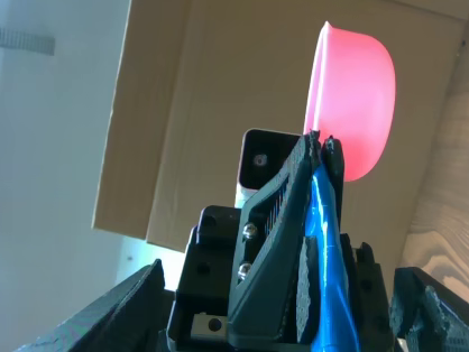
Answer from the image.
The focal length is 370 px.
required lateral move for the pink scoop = right
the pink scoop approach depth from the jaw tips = 0.08 meters
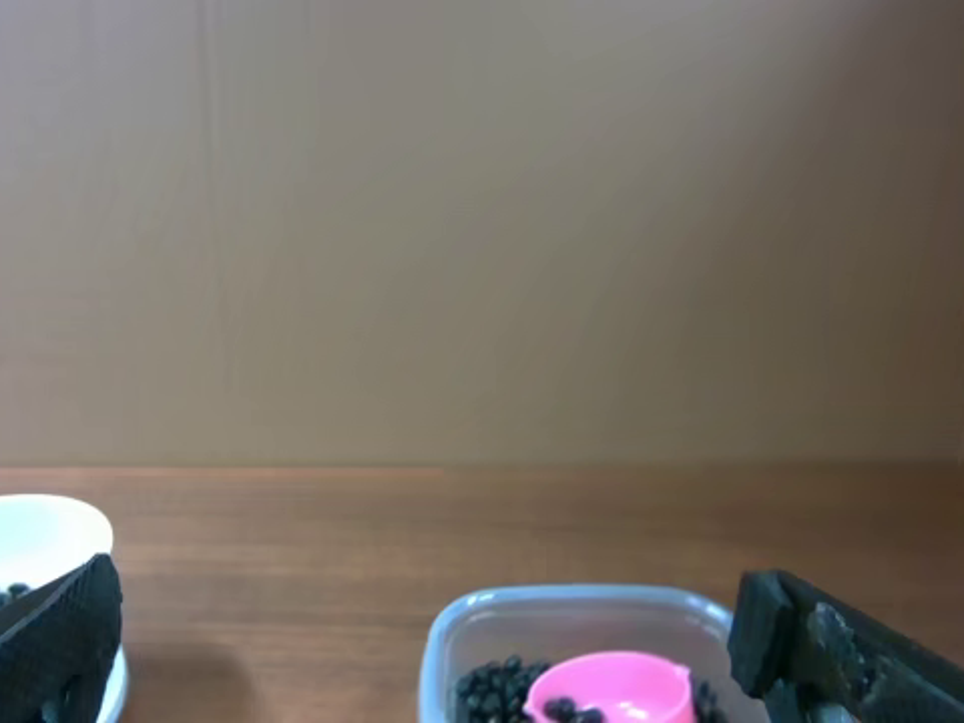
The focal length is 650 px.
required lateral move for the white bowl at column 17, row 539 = left
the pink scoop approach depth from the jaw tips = 0.16 meters
